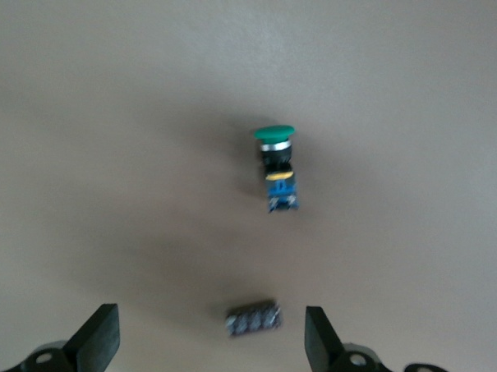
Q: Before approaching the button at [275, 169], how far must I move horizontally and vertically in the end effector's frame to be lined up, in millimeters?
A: It's 49 millimeters right and 71 millimeters up in the gripper's frame.
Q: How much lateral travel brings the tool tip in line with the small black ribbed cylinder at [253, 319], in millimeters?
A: Looks like 33 millimeters right.
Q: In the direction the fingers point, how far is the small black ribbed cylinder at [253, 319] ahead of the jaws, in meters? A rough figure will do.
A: Around 0.19 meters to go.
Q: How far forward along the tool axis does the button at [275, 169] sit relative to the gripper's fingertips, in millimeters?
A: Looks like 145 millimeters.
